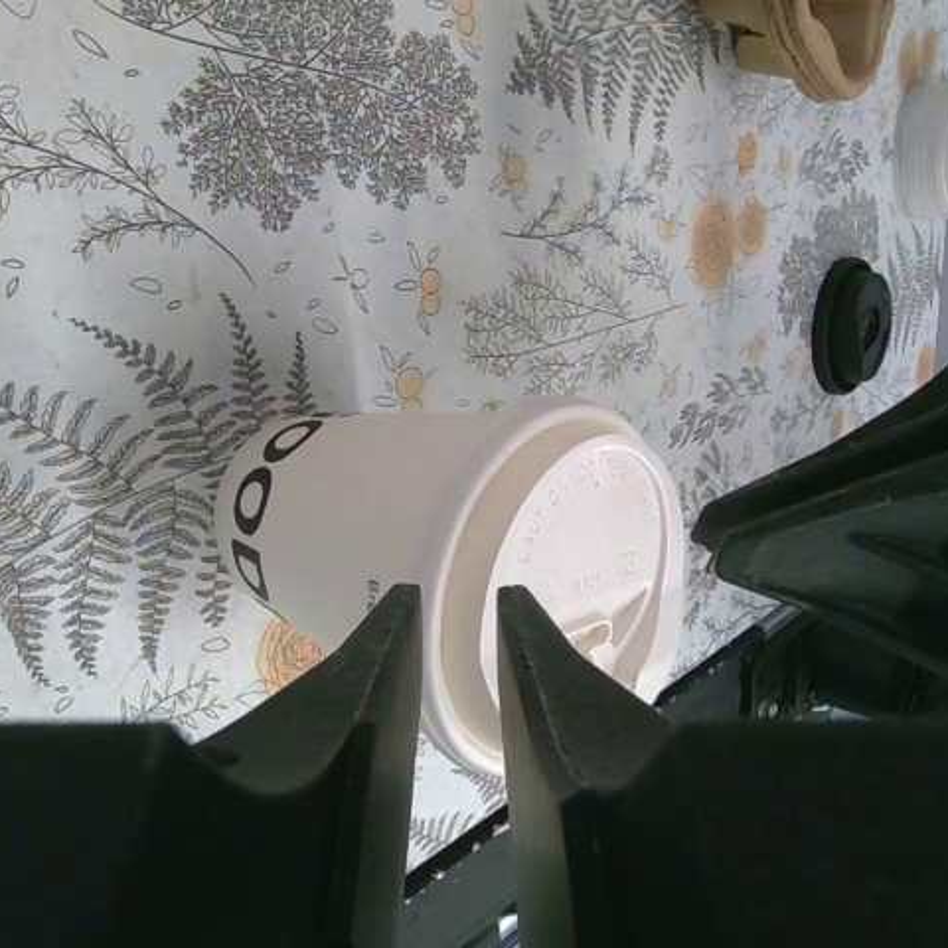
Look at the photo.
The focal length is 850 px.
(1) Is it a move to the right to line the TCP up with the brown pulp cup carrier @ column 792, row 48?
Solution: Yes
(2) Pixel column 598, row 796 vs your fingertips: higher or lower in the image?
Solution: Lower
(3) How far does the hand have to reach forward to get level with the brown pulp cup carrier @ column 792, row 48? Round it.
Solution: 30 cm
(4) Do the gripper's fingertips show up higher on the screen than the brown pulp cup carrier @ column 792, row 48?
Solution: No
